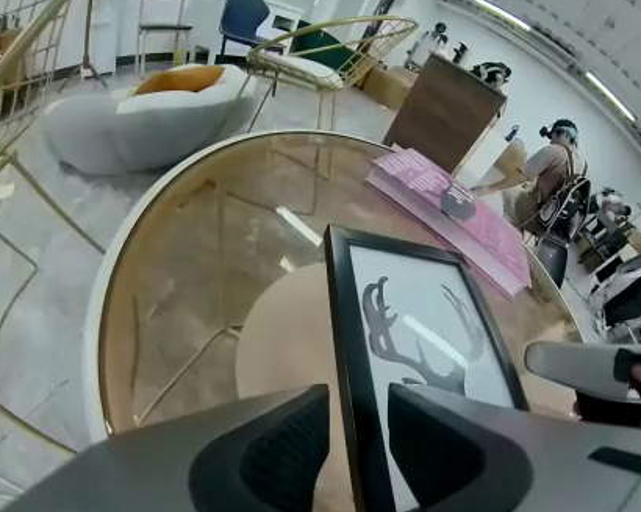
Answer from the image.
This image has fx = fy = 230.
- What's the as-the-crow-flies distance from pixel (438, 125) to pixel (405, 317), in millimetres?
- 1357 mm
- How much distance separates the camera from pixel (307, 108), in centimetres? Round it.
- 182 cm
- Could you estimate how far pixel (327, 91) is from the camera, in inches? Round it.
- 25 in
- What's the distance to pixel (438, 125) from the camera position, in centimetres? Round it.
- 109 cm
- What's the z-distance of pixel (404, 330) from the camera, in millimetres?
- 119 mm
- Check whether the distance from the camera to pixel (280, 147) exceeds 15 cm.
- Yes
